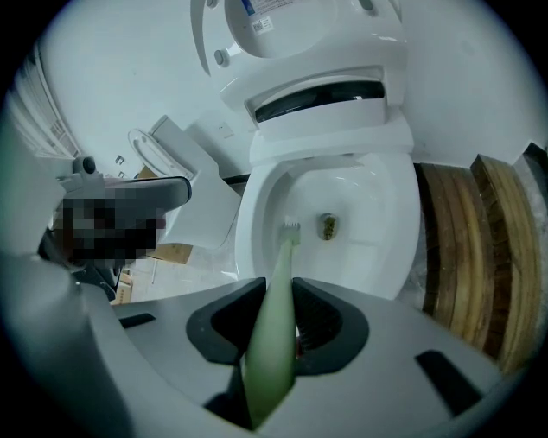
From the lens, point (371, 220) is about 294 millimetres away.
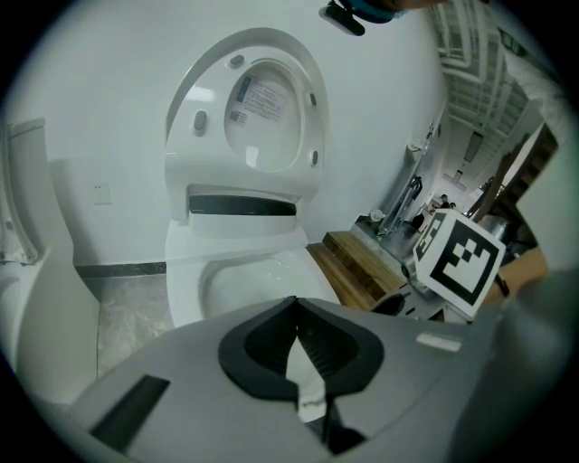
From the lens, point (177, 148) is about 182 millimetres away.
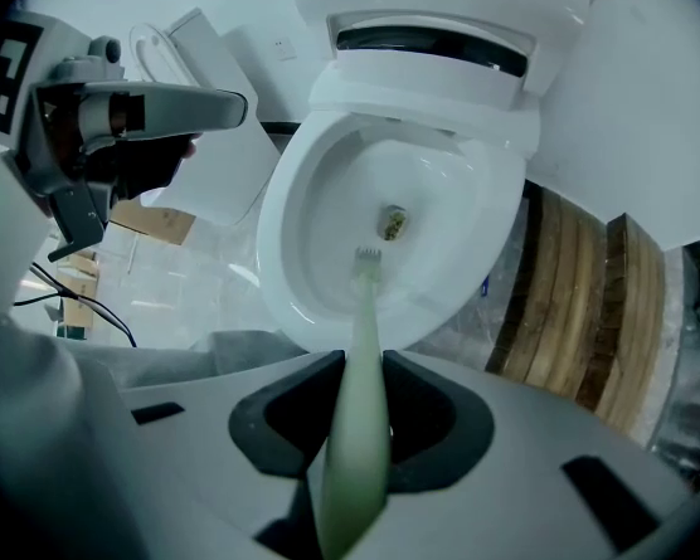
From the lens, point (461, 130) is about 217 millimetres away.
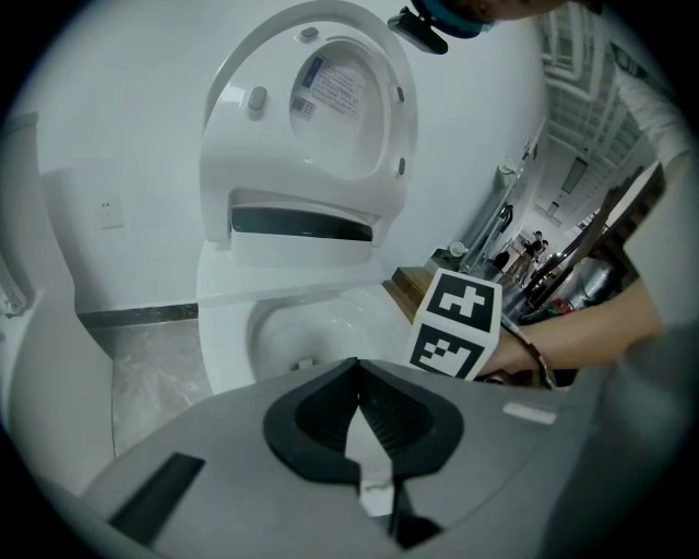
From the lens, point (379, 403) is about 80 millimetres away.
